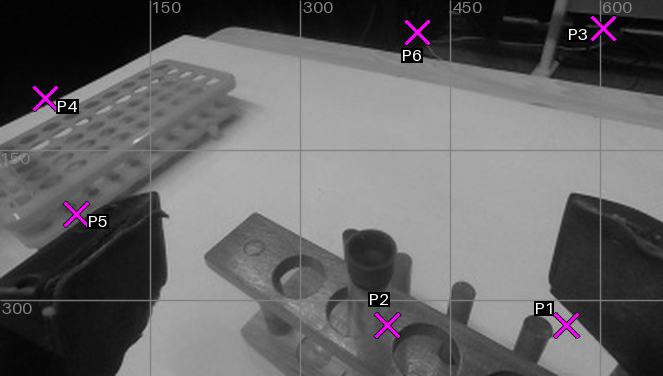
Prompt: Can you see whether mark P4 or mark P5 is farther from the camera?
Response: Mark P4

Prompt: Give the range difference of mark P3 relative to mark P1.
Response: 161.5 centimetres

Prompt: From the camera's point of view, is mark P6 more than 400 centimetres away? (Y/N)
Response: N

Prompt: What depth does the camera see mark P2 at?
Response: 15.1 centimetres

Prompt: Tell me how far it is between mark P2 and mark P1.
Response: 14.2 centimetres

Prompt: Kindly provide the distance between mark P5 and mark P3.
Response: 223.0 centimetres

